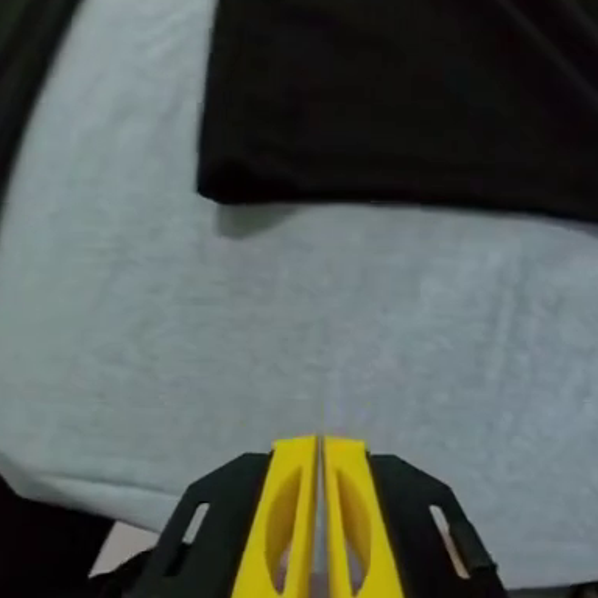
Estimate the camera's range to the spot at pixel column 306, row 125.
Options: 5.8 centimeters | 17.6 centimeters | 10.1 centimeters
17.6 centimeters
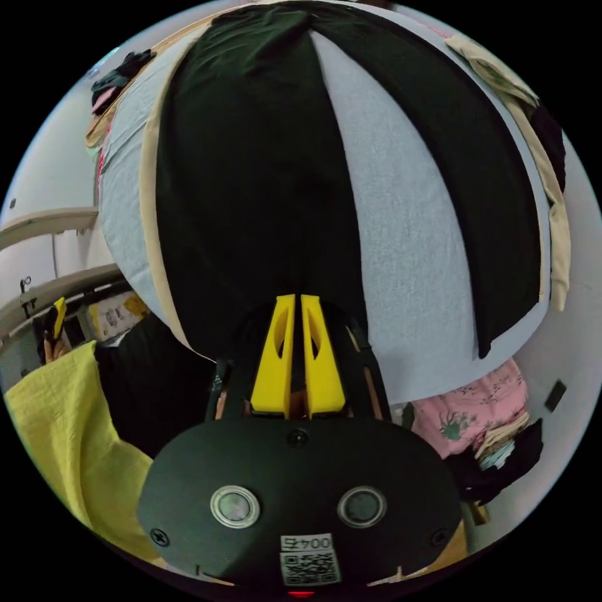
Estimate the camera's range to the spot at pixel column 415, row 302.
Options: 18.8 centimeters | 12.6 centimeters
12.6 centimeters
